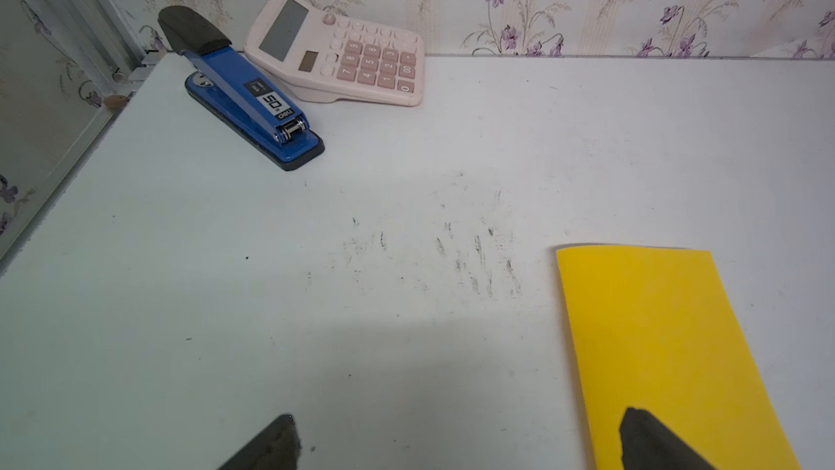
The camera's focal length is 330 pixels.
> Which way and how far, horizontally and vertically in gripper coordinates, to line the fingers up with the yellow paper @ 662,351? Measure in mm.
It's 112 millimeters right and 49 millimeters down in the gripper's frame.
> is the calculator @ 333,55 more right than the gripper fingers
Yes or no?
No.
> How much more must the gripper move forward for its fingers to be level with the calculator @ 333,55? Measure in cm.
28 centimeters ahead.
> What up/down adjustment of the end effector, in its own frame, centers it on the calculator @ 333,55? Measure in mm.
The up/down offset of the calculator @ 333,55 from the tool axis, in gripper coordinates, is 92 millimeters up.
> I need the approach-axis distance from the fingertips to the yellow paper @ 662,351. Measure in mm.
78 millimeters along the approach axis.
